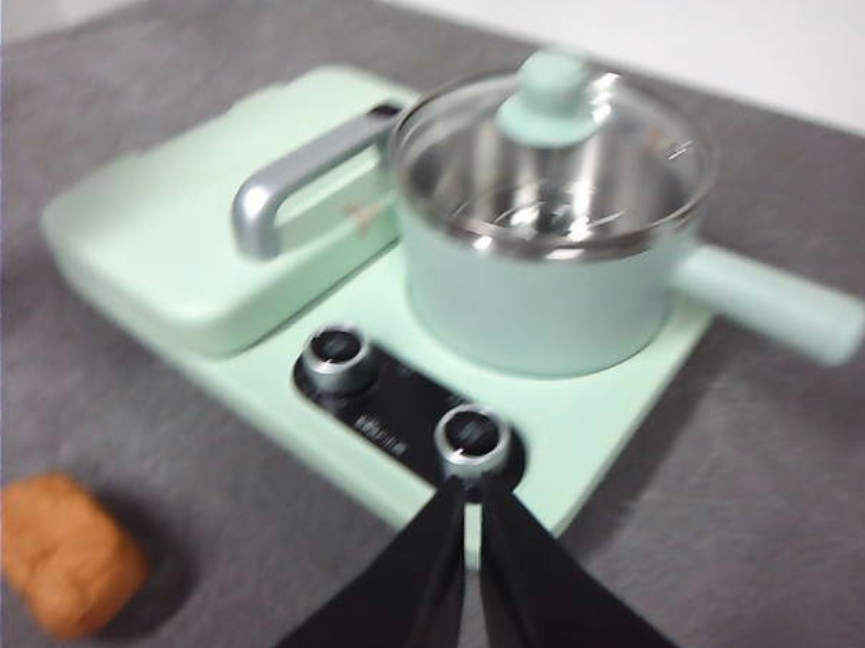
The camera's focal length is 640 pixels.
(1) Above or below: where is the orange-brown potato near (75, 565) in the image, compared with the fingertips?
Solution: The orange-brown potato near (75, 565) appears below the fingertips in the image.
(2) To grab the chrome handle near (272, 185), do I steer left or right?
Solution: Left, judging by the image.
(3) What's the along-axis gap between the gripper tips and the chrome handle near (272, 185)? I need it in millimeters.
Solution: Still 233 mm.
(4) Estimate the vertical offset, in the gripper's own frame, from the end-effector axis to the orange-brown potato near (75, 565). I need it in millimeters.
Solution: You'd move 116 mm down.
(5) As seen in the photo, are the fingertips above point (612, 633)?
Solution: Yes.
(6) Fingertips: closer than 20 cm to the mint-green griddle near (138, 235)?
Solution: no
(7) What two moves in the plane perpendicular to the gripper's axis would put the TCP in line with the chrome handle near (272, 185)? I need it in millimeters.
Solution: You'd move 101 mm to the left and 27 mm up.
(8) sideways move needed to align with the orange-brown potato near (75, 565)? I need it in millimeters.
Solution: Around 168 mm to the left.
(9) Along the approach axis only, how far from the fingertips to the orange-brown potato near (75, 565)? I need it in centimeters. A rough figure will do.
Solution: It's 12 cm.
